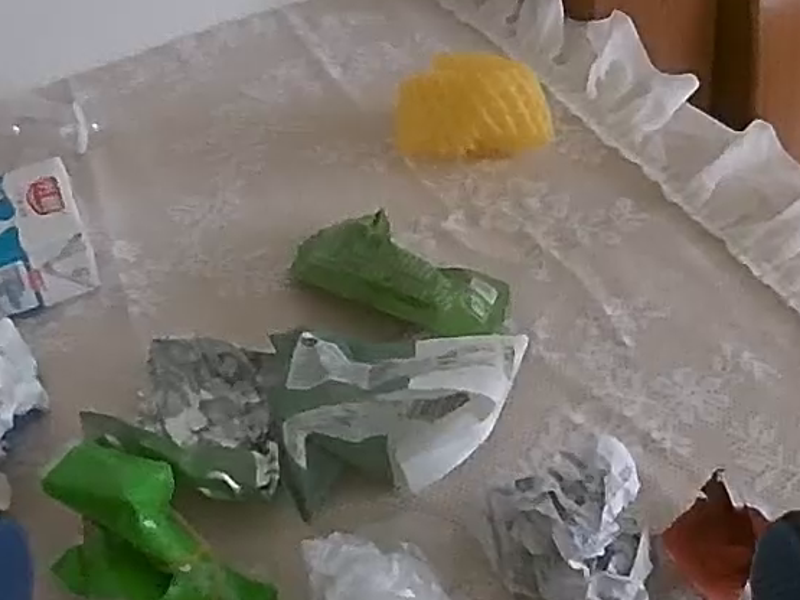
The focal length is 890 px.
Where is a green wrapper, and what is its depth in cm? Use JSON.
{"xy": [346, 260], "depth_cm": 39.7}
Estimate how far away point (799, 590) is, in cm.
9.5
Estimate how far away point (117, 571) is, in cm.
27.8
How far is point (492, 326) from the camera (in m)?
0.379
